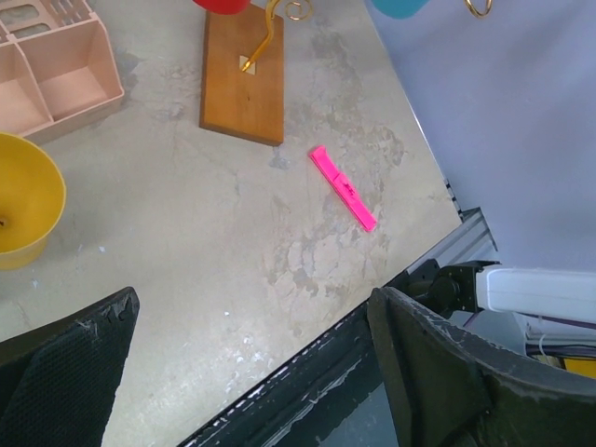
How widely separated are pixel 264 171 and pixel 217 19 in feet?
0.728

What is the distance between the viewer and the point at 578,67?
61.9 cm

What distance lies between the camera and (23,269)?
38.5 centimetres

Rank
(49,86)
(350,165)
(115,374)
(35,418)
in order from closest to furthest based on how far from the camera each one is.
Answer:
(35,418) → (115,374) → (49,86) → (350,165)

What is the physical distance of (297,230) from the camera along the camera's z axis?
58.1 cm

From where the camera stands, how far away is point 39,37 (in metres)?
0.356

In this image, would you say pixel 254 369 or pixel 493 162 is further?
pixel 493 162

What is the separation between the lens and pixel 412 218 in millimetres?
727

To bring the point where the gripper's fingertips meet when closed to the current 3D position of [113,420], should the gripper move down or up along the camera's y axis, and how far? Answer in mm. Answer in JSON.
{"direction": "down", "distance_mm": 177}

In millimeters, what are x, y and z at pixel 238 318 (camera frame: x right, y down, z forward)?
(-75, 119, 502)

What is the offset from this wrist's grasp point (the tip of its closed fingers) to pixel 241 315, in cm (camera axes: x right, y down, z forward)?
(-5.8, 9.0, 35.8)

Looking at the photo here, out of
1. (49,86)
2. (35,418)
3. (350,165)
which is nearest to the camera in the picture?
(35,418)

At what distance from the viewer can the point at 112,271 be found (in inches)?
16.94

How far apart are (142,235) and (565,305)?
1.593 ft

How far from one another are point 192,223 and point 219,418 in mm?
235

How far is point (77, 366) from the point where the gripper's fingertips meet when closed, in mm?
65

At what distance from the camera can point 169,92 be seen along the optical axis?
512mm

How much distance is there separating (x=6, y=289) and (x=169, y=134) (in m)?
0.249

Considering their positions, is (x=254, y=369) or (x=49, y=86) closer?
(x=49, y=86)

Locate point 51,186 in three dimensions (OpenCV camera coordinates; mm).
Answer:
(-181, -27, 286)

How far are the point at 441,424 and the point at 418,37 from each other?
2.678 feet

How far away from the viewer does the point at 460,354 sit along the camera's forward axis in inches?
3.53

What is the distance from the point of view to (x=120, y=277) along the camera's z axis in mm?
434

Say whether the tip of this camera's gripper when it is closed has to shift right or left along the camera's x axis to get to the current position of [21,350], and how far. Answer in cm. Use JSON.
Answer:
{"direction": "left", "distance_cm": 4.6}

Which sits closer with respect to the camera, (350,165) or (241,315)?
(241,315)

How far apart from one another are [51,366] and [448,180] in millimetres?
866

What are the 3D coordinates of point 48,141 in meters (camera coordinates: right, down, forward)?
(-0.267, -0.088, 0.416)
